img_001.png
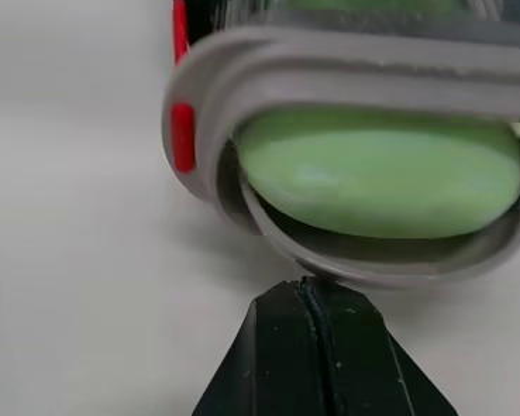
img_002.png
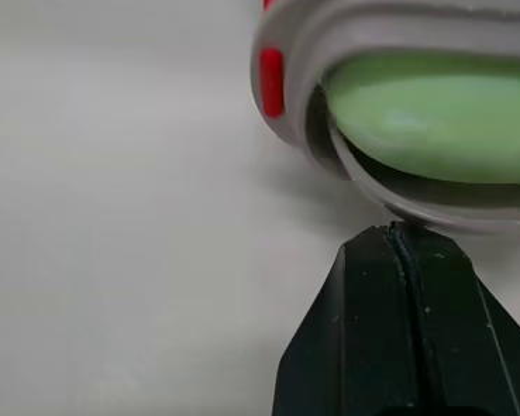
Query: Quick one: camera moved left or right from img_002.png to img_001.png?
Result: right
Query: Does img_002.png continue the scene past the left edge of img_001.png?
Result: yes
